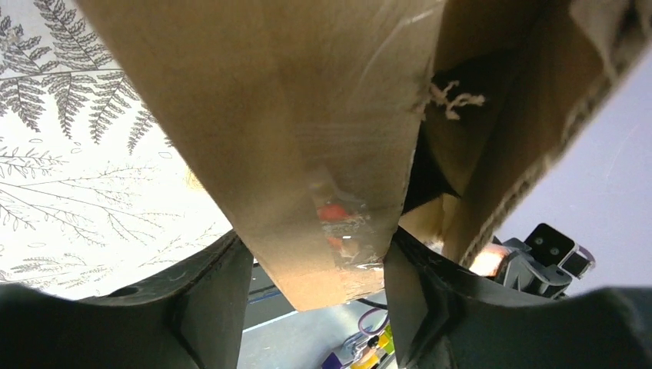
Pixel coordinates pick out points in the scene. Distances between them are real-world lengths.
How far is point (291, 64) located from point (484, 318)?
5.8cm

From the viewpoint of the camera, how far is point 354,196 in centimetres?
9.9

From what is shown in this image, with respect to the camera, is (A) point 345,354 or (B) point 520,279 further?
(A) point 345,354

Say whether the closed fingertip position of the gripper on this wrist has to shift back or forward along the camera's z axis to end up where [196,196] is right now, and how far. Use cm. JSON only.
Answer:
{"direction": "forward", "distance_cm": 9.7}

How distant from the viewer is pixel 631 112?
56.3 cm

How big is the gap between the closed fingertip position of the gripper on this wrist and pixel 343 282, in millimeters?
29

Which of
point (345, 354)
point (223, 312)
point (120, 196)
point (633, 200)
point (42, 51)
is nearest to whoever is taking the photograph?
point (223, 312)

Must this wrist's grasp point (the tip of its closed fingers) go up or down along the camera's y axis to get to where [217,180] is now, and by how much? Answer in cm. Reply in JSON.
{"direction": "up", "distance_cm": 2.1}

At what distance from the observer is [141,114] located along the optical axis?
0.19m

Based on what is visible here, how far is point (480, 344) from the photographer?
0.06m

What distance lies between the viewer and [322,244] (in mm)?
119

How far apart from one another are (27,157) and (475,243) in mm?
212

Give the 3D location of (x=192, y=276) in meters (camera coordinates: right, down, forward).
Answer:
(-0.035, 0.023, 0.085)

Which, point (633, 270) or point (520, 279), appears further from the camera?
point (633, 270)

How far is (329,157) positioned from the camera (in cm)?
8.4

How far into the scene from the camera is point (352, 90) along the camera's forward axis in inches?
2.70

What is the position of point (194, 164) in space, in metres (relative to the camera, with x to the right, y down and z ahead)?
(-0.030, -0.005, 0.076)

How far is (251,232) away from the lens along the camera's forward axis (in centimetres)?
10.3

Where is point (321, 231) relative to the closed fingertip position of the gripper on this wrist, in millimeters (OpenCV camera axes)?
(0, -4, -38)

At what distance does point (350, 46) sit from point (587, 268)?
0.41 meters

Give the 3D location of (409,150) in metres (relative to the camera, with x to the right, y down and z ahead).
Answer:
(0.021, -0.010, 0.087)

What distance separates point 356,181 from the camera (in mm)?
93

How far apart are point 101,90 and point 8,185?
2.70 inches

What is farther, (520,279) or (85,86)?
(520,279)

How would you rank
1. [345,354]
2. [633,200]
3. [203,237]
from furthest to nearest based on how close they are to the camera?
[345,354] > [633,200] > [203,237]

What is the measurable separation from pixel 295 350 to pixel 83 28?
575 millimetres
